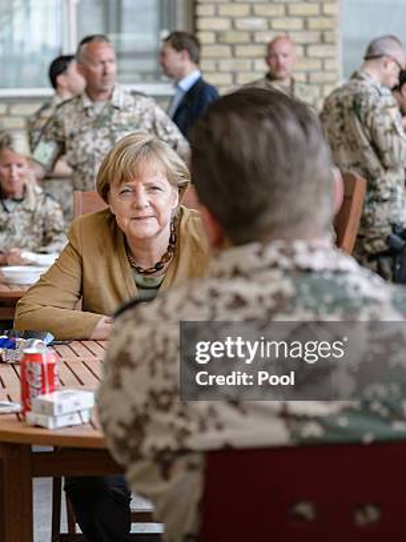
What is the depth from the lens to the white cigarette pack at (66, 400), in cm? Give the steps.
Opposite edges: (31, 408), (94, 395)
Physical size parallel to the image plane ≈ 11.7 cm
Size in pixels = √((94 − 31)² + (408 − 395)²) = 64 px
Focal length ≈ 1350 px
Depth = focal length × physical size / size in pixels = 1350 × 11.7 / 64 = 246.8 cm
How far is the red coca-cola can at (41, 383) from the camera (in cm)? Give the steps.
Opposite edges: (25, 349), (26, 413)
Physical size parallel to the image plane ≈ 12.2 cm
Size in pixels = √((26 − 25)² + (413 − 349)²) = 64 px
Depth = focal length × physical size / size in pixels = 1350 × 12.2 / 64 = 257.3 cm
